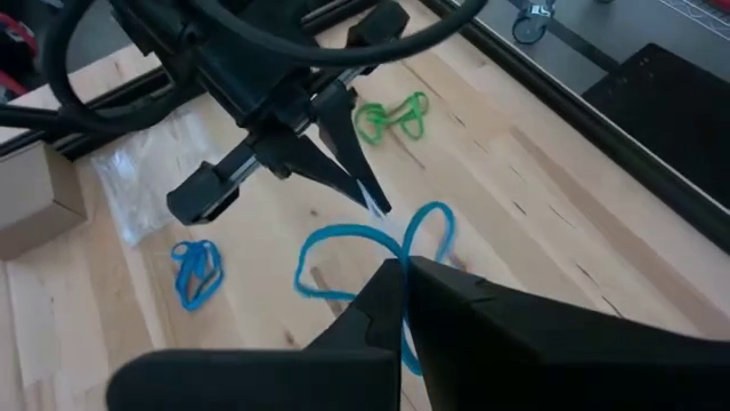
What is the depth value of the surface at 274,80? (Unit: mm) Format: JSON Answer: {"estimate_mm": 209}
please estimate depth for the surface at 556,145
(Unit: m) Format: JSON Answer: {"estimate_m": 0.443}
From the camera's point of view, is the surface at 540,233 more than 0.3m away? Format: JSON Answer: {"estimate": true}
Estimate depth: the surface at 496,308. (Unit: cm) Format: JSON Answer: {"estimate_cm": 6.4}
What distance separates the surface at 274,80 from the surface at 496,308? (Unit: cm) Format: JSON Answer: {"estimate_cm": 18.6}
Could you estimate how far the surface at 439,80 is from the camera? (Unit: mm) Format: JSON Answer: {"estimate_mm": 507}
